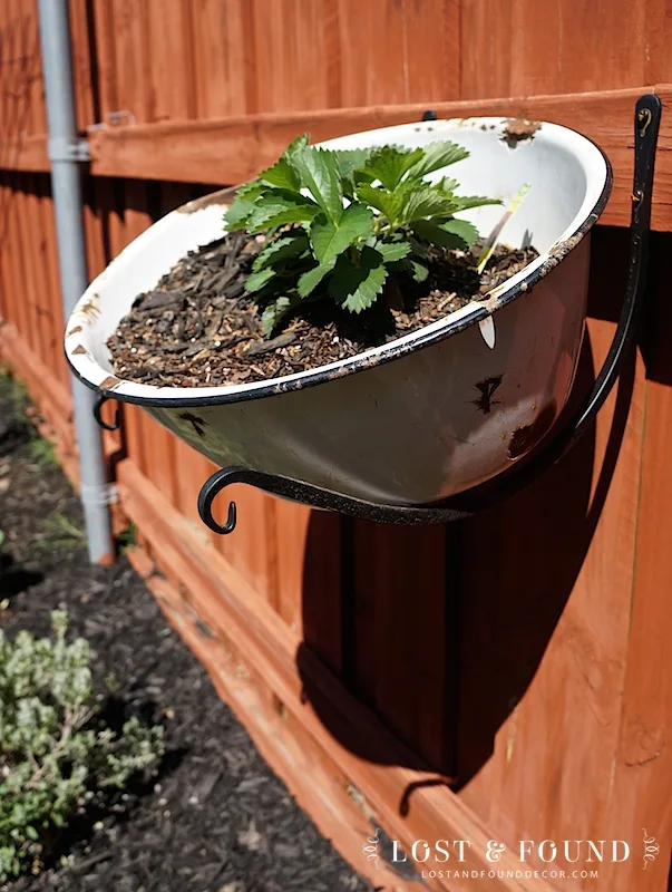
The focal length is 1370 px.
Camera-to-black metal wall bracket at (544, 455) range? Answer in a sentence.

The black metal wall bracket at (544, 455) is at a depth of 94.9 cm.

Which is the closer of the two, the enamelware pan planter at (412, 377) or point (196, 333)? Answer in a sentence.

Of the enamelware pan planter at (412, 377) and point (196, 333), nearest the camera position is the enamelware pan planter at (412, 377).

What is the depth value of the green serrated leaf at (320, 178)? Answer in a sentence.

The estimated depth of the green serrated leaf at (320, 178) from the camera is 90.0 cm.

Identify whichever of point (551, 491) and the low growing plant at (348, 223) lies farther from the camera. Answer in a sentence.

Checking point (551, 491) against the low growing plant at (348, 223), the farther from the camera turns out to be point (551, 491).

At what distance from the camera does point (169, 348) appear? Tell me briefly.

The range from the camera to point (169, 348) is 98.6 cm.

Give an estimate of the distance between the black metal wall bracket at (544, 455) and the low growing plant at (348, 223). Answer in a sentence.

The actual distance between the black metal wall bracket at (544, 455) and the low growing plant at (348, 223) is close to 21.4 cm.

